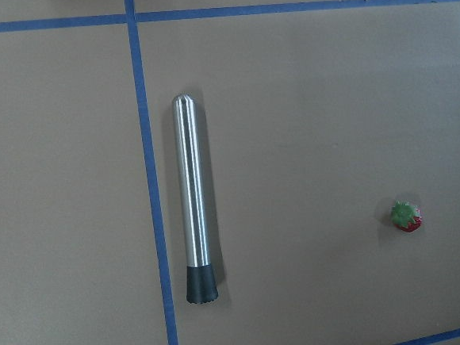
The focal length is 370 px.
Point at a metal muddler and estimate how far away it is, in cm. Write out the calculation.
Pixel: (201, 285)
Opposite edges: (187, 95), (202, 302)
Span in pixels = √((202 - 187)² + (302 - 95)²) = 208 px
Physical span ≈ 20.7 cm
Distance from the camera = focal length · physical span / span in pixels = 370 · 20.7 / 208 = 36.8 cm
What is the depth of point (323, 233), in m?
0.41
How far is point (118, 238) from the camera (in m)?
0.38
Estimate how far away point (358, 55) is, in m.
0.42
